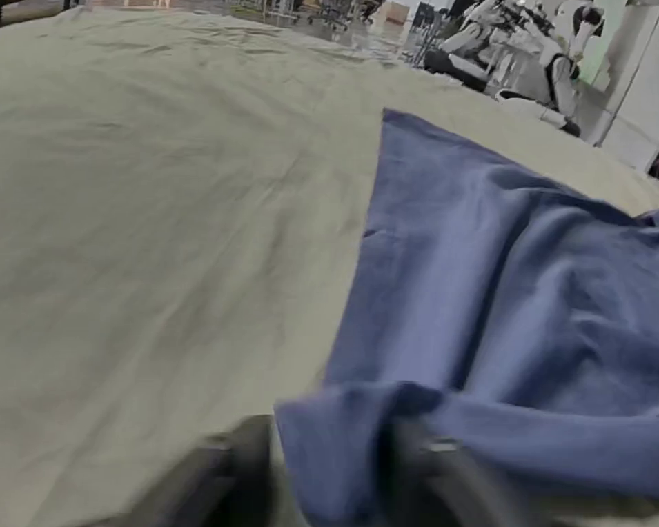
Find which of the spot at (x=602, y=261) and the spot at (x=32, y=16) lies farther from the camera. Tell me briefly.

The spot at (x=32, y=16) is the more distant one.

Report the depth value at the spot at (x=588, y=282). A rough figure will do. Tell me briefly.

That's 27 centimeters.

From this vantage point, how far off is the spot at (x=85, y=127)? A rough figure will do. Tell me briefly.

It's about 26 centimeters away.

